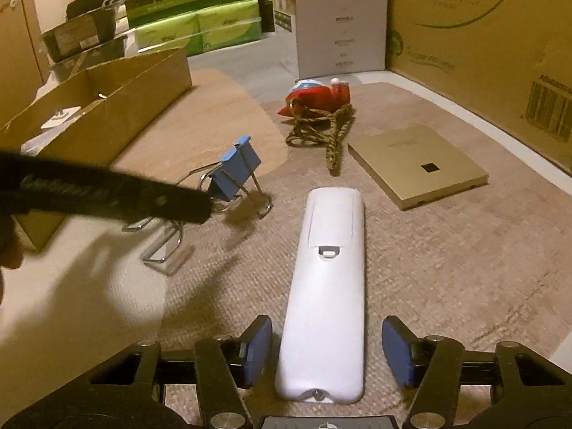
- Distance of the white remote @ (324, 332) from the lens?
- About 158 mm.
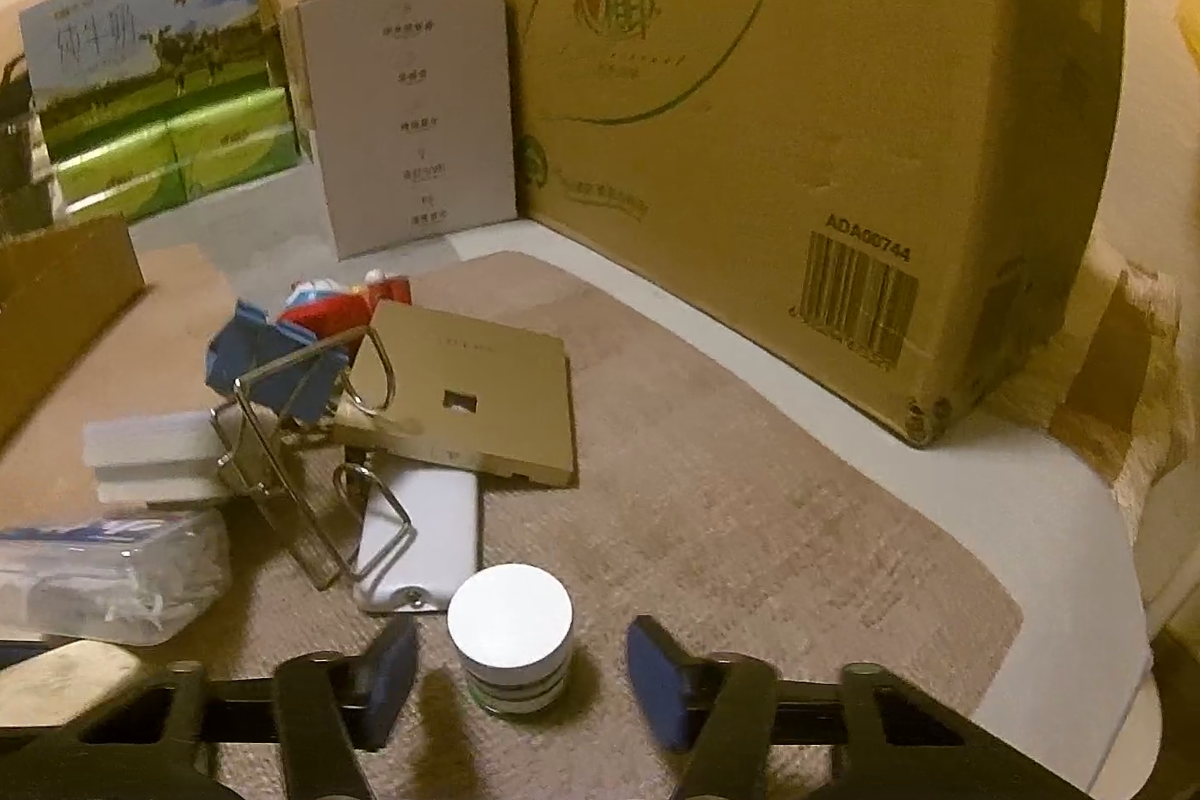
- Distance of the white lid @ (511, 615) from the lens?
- About 153 mm.
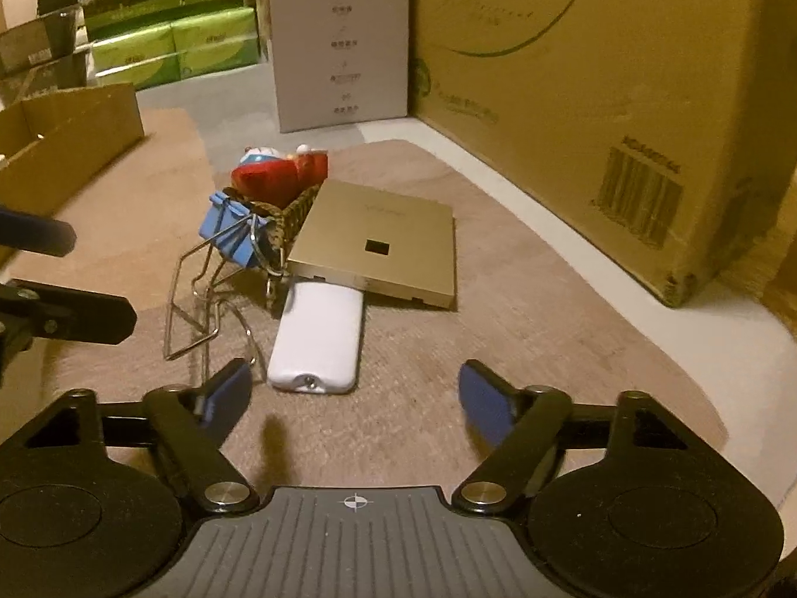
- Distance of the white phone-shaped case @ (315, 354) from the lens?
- About 192 mm.
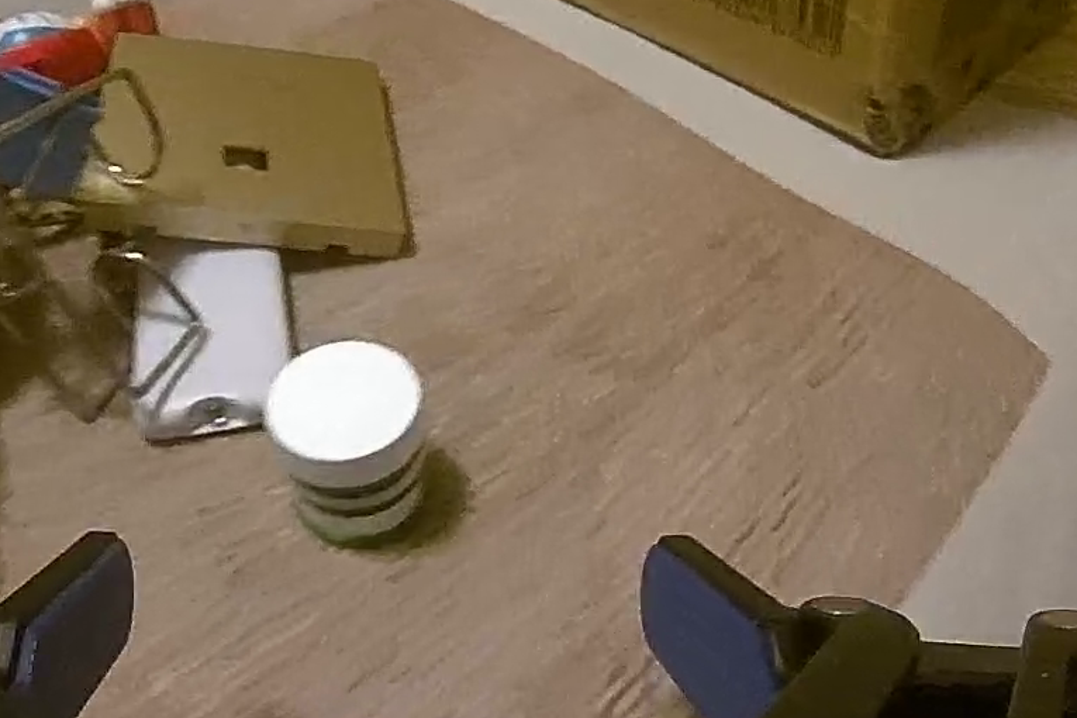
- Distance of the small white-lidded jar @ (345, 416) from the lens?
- About 207 mm.
